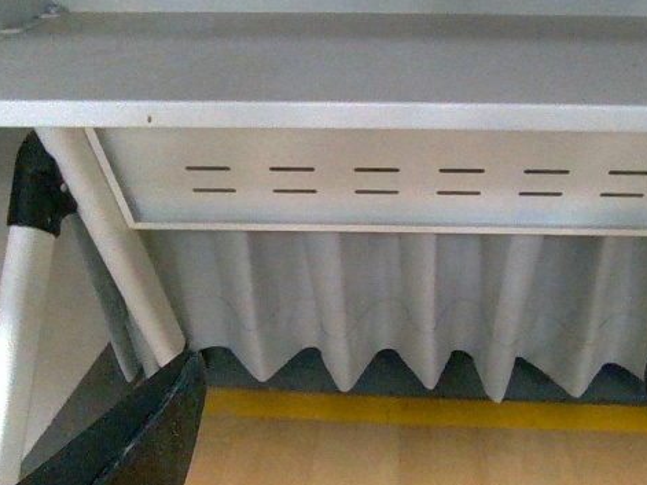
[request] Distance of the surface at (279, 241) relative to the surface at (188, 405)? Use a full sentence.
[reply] The actual distance between the surface at (188, 405) and the surface at (279, 241) is close to 24.9 in.
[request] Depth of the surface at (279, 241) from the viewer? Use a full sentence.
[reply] From the lens, the surface at (279, 241) is about 28.6 in away.
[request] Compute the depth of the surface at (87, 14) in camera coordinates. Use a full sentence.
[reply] The distance from the camera to the surface at (87, 14) is 21.6 in.
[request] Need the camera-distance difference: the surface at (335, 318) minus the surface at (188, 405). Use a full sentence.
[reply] Along the optical axis, the surface at (335, 318) is offset behind the surface at (188, 405) by 25.0 in.
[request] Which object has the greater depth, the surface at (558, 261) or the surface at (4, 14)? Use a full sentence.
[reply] Out of the surface at (558, 261) and the surface at (4, 14), the one further from the camera is the surface at (558, 261).
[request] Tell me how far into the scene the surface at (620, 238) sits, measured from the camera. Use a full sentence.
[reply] The depth of the surface at (620, 238) is 25.4 in.
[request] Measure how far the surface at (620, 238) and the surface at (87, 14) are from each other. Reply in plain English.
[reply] Straight-line distance, the surface at (620, 238) to the surface at (87, 14): 25.2 in.
